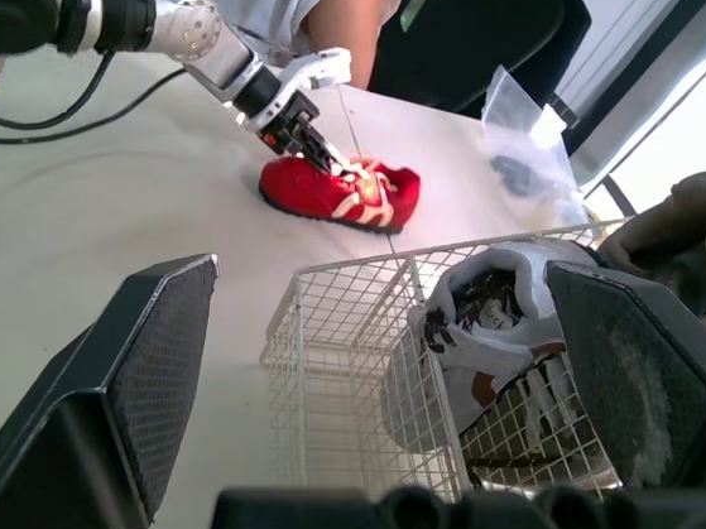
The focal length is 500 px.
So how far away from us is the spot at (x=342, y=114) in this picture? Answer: approx. 67.2 cm
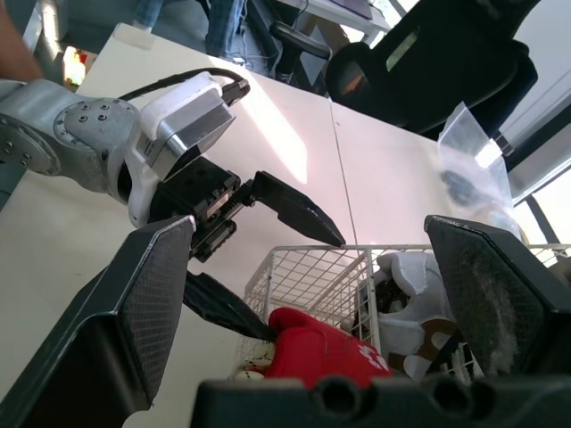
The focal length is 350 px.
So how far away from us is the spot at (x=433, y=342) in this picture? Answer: approx. 21.7 cm
